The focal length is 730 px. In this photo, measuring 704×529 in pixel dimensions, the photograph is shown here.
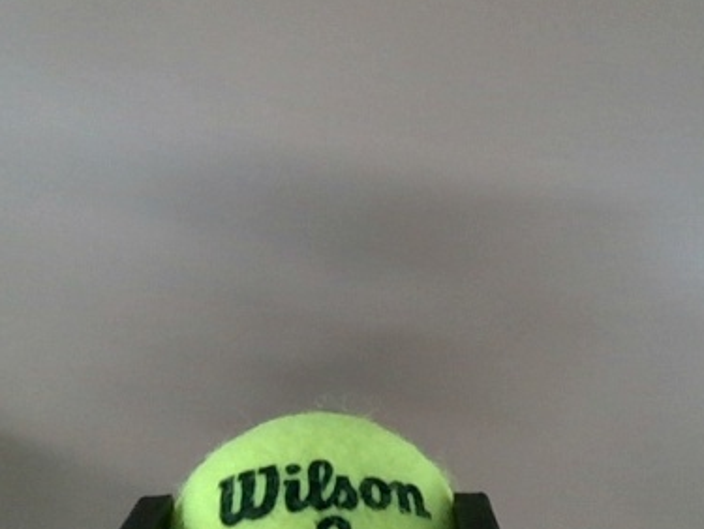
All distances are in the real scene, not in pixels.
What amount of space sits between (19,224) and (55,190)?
31mm

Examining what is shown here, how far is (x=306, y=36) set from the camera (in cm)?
35.1

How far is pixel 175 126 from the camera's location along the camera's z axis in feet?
1.232

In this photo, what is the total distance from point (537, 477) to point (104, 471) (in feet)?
0.761

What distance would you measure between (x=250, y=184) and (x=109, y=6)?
0.127 m

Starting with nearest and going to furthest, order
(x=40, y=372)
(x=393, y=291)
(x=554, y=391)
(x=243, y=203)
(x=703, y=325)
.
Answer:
(x=703, y=325)
(x=554, y=391)
(x=393, y=291)
(x=243, y=203)
(x=40, y=372)

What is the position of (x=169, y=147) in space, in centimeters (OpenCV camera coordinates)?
(-9.4, -6.1, 37.7)

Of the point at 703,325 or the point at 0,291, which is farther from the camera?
the point at 0,291

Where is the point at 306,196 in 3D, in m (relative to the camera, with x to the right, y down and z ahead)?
(-0.022, -0.033, 0.354)

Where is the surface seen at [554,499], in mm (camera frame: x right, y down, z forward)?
(90, 105, 322)

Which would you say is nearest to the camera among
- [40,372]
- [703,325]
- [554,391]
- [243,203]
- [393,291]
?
[703,325]

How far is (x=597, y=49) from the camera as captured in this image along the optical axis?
0.308 m

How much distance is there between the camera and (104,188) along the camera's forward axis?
0.391 meters

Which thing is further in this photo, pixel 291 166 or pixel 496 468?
pixel 291 166

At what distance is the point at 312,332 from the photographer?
0.356 m

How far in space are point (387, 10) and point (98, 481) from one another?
11.47 inches

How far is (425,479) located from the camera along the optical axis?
146mm

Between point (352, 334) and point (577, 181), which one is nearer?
point (577, 181)

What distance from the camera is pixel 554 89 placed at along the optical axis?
1.033 feet

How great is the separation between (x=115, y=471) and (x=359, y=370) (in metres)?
0.154

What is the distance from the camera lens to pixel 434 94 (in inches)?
13.07

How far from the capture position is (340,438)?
0.145 metres

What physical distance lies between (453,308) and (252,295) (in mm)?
102
